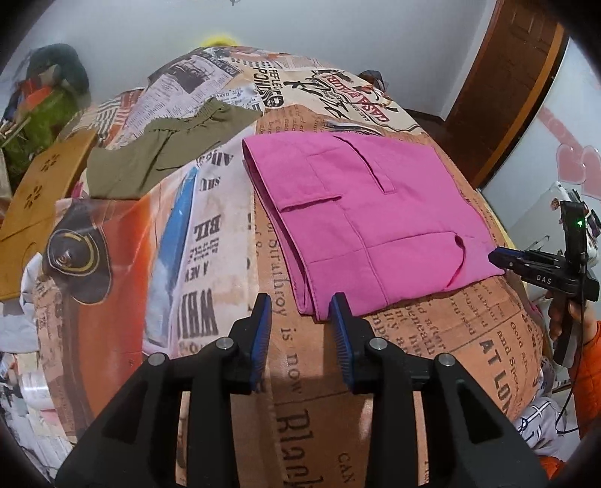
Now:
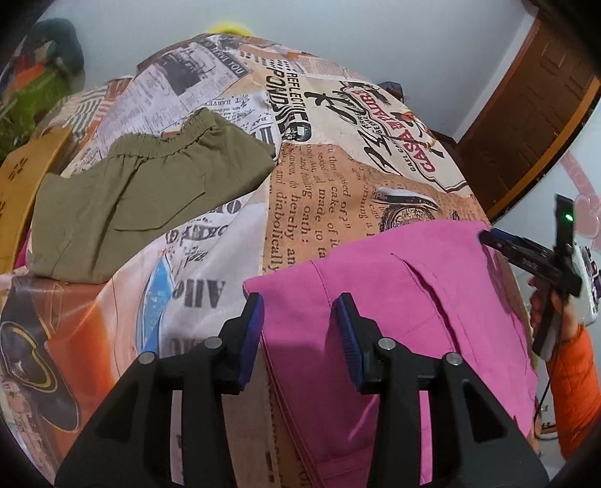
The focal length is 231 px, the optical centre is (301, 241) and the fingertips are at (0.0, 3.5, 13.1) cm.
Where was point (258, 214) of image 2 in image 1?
[251, 133]
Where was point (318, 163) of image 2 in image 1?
[288, 114]
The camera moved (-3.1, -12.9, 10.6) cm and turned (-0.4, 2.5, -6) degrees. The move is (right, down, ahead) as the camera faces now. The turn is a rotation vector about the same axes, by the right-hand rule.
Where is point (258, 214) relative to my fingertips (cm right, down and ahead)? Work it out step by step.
Match in image 1: (251, 133)
Lens distortion: too large to triangulate
Depth: about 15.2 cm
Right of the camera = (x - centre x) * depth / focal length = (258 - 301) * 15.2 / 231 = -2.8 cm
Down from the camera = (y - centre y) * depth / focal length = (214 - 241) * 15.2 / 231 = -1.8 cm
From the fingertips = (right, down, depth) - fingertips = (-2.8, -1.8, 15.2) - (0.0, 3.5, 13.1) = (-2.8, -5.3, 2.1) cm
Would closing now pinch that exact spot? no
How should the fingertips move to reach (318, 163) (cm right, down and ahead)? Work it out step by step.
Match in image 1: (288, 114)
Lens distortion: too large to triangulate
Depth: about 20.7 cm
Right of the camera: about 1.6 cm
Down from the camera: about -7.4 cm
From the fingertips = (right, down, depth) - fingertips = (1.6, -7.4, 20.7) - (0.0, 3.5, 13.1) = (1.6, -10.9, 7.6) cm
Would closing now pinch that exact spot? no
